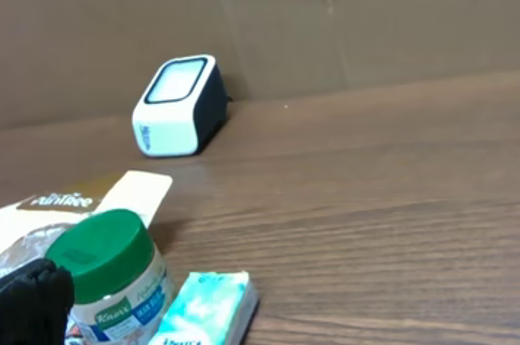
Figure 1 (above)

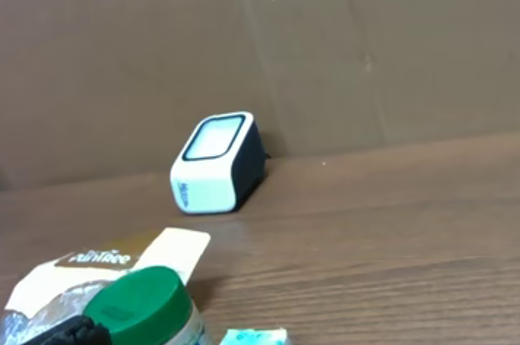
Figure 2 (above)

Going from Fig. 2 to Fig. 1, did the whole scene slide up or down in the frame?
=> up
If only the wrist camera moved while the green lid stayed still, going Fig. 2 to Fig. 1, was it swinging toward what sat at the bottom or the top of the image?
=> the bottom
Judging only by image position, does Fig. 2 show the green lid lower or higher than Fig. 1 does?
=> lower
